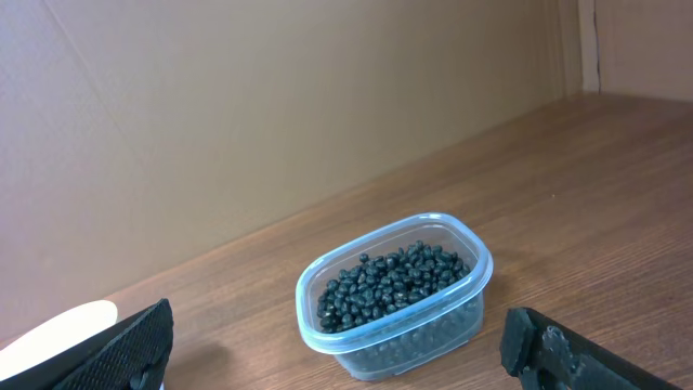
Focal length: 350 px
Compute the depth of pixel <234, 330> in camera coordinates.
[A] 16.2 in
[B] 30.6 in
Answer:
A
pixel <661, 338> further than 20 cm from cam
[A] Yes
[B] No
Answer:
A
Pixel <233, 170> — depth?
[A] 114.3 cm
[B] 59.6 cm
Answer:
B
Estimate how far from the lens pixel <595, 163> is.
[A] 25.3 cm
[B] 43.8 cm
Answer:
B
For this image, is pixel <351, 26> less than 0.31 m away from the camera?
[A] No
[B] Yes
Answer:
A
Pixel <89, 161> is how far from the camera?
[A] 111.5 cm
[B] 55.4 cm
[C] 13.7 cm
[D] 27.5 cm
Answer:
B
